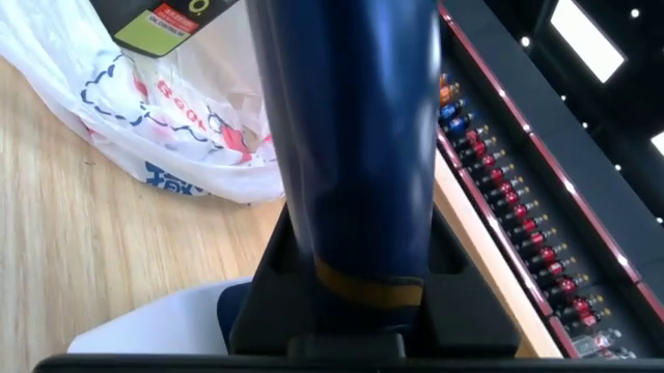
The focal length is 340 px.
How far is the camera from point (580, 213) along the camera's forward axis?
159.6cm

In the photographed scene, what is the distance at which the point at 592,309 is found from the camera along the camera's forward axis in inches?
60.93

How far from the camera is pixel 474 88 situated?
6.364ft

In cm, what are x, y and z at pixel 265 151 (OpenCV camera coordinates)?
(-6.3, -3.4, 32.9)

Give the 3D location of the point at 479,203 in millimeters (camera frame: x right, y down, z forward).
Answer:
(773, 87, 1755)

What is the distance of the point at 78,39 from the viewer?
0.18 meters

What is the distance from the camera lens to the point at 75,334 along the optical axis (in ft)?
0.43

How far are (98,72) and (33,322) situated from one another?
12.4cm

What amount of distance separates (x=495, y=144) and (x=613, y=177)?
24.45 inches

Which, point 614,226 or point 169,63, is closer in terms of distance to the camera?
point 169,63

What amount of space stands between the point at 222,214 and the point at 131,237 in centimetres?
8.7

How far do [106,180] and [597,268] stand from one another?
6.587 feet

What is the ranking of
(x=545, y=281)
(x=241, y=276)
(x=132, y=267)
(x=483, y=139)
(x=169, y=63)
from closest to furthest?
(x=132, y=267) < (x=241, y=276) < (x=169, y=63) < (x=545, y=281) < (x=483, y=139)

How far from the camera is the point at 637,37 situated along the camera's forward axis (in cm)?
211.7

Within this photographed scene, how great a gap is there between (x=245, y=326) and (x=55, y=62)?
0.564 feet

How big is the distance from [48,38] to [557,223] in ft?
6.50

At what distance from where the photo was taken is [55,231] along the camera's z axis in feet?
0.47

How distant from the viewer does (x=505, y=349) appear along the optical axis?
6.1 centimetres

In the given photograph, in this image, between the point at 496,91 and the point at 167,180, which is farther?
the point at 496,91

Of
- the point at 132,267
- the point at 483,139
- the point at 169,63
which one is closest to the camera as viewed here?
the point at 132,267

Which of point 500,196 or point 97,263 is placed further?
point 500,196

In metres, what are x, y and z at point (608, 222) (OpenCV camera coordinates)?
(1.385, 0.177, 1.677)

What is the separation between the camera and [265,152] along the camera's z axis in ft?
1.07
